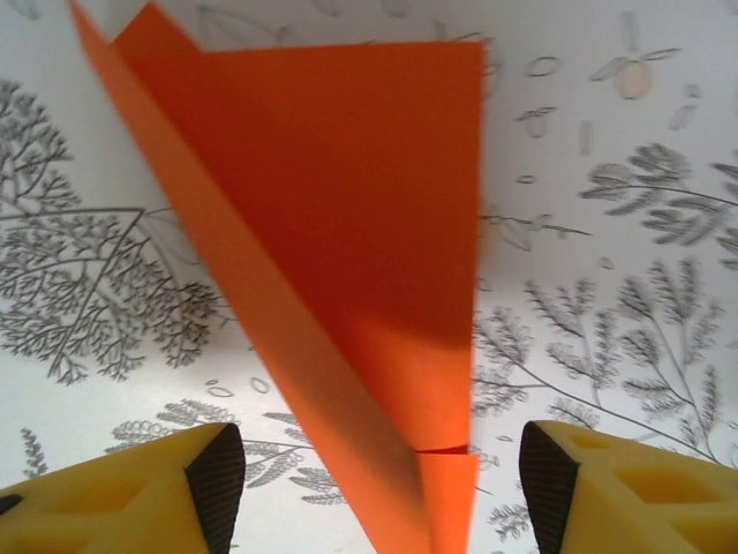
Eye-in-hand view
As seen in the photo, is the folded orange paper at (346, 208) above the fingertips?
yes
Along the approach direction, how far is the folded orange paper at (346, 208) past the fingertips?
33 mm
